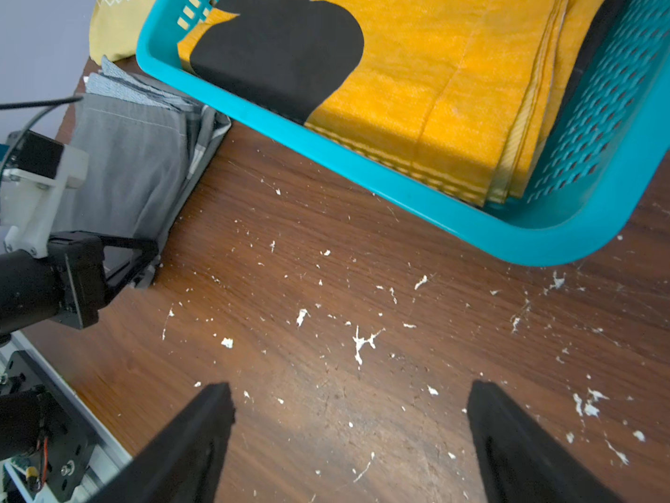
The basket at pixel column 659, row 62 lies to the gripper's right.
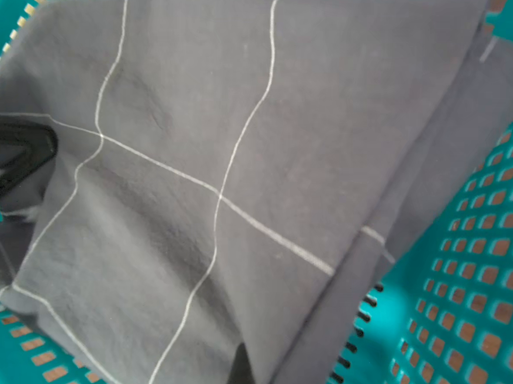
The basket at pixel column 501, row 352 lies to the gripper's right.
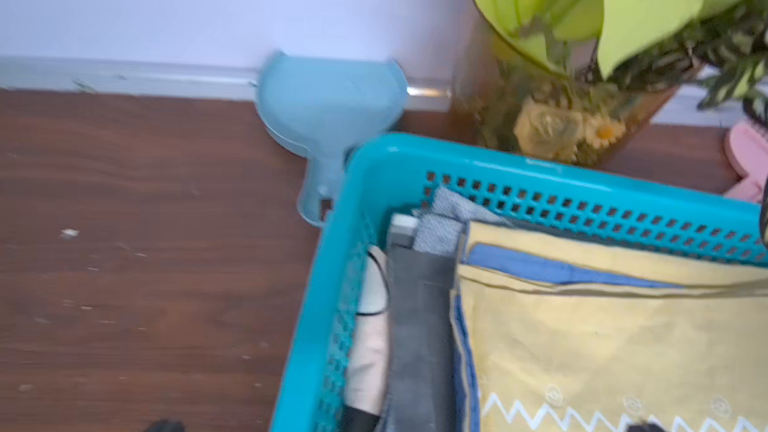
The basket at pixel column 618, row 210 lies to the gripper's right.
